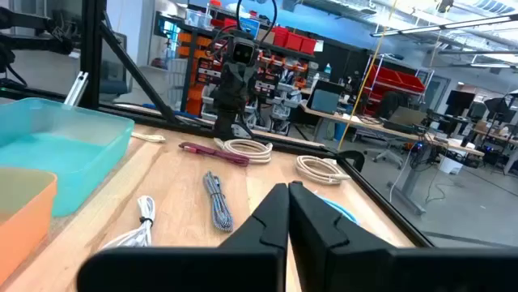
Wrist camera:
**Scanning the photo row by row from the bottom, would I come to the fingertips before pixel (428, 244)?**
No.

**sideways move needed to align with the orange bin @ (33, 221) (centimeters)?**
23.3 centimetres left.

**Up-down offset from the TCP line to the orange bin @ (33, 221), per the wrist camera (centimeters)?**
10.2 centimetres down.

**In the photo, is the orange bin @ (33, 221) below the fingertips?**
Yes.

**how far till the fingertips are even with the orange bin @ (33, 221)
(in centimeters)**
11.6 centimetres.

